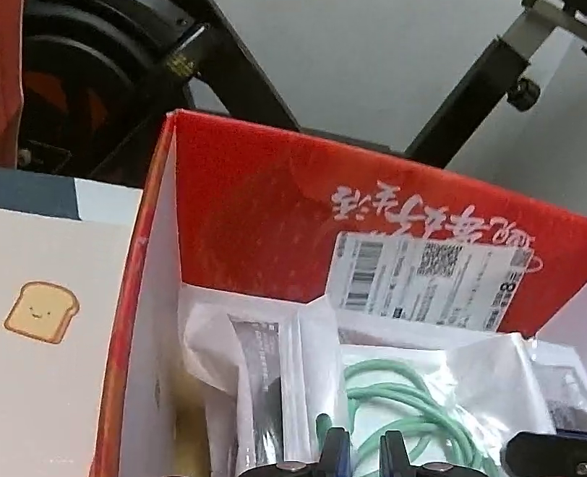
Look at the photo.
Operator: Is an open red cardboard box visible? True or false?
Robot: True
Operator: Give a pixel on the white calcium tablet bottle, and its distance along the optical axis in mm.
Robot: I can't see the white calcium tablet bottle here.
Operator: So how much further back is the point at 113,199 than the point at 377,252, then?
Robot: About 94 millimeters
